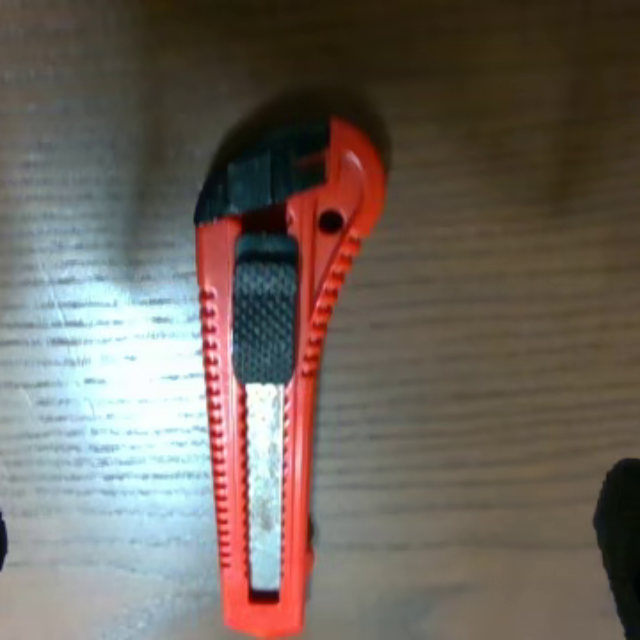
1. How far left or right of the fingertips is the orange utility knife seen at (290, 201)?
Right by 0.2cm.
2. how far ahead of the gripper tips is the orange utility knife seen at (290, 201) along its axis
About 4.1cm.
